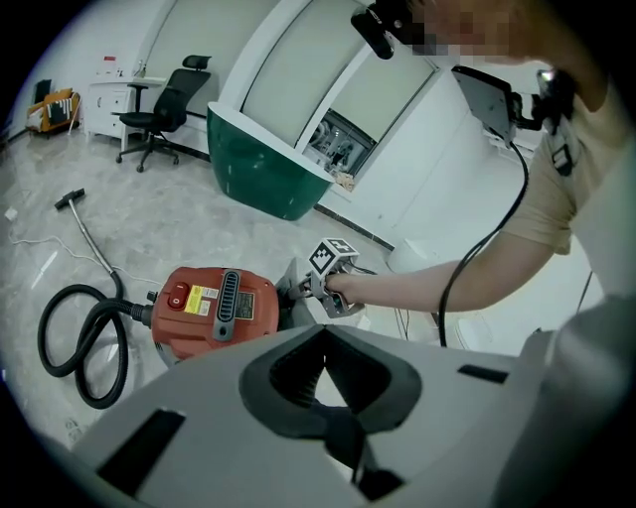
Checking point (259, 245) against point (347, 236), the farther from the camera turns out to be point (347, 236).
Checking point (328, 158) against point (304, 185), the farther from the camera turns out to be point (328, 158).
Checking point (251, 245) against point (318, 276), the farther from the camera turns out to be point (251, 245).
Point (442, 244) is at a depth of 187.8 centimeters.
